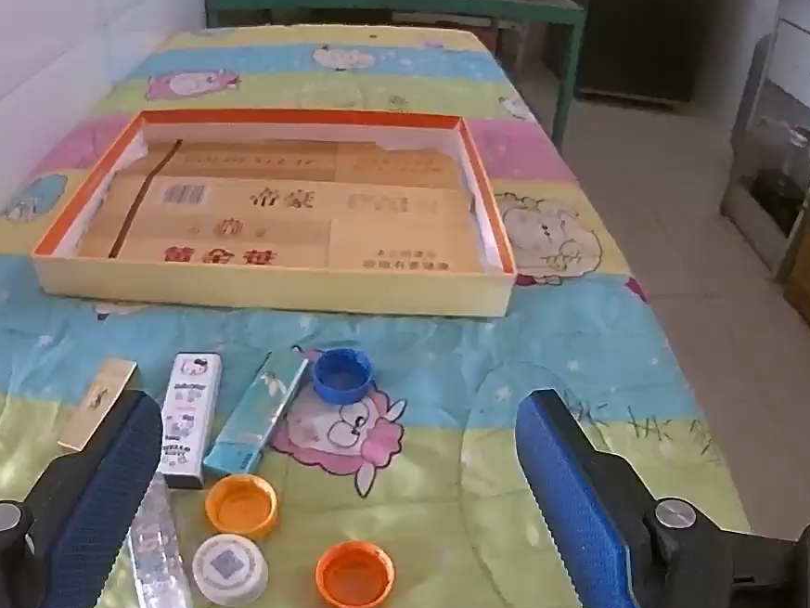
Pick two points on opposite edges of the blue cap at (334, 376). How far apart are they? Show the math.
Actual span ≈ 3.1 cm
Endpoints: (312, 376), (372, 376)
Apparent span = 372 - 312 = 60 px
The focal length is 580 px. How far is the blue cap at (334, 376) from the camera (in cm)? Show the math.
Depth = focal length × actual span / apparent span = 580 × 3.1 / 60 = 30.0 cm
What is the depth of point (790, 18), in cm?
103.1
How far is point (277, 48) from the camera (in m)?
0.78
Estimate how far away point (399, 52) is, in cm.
76.9
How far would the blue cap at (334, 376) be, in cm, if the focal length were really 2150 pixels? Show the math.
Depth = focal length × actual span / apparent span = 2150 × 3.1 / 60 = 111.1 cm
